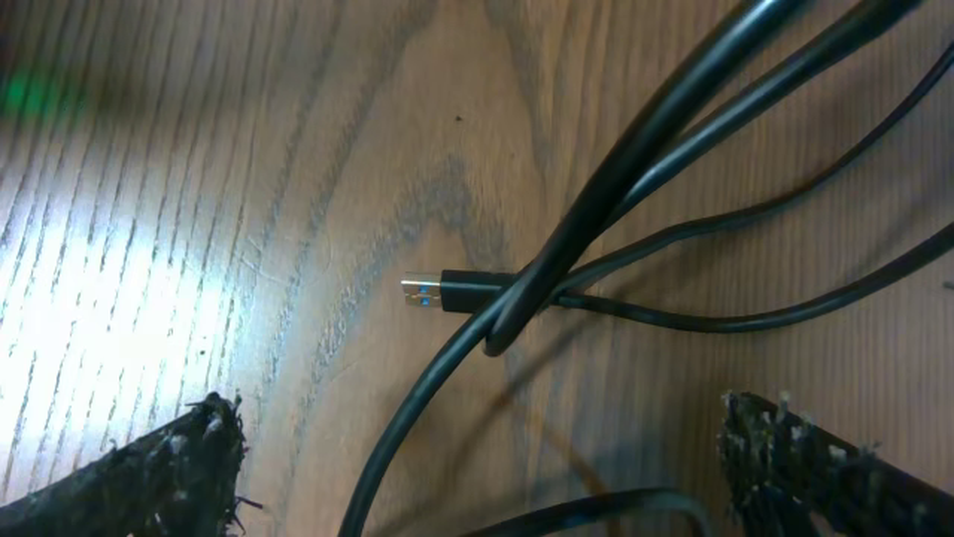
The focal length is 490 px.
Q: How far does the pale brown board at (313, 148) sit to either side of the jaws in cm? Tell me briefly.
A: Around 5.3 cm to the left.
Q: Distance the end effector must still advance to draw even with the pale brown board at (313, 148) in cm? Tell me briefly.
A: Still 9.0 cm.
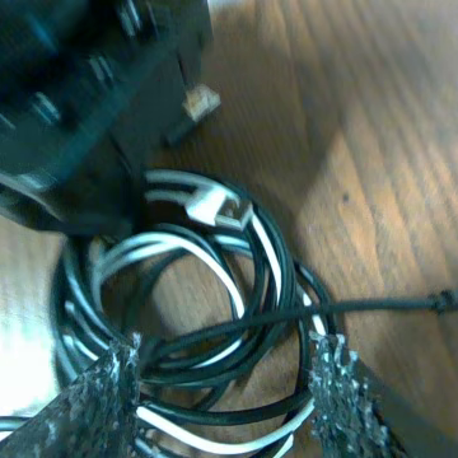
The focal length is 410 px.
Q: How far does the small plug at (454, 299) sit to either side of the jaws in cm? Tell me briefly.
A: Around 11.0 cm to the right.
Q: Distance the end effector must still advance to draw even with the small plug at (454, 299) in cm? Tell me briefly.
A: Still 8.9 cm.
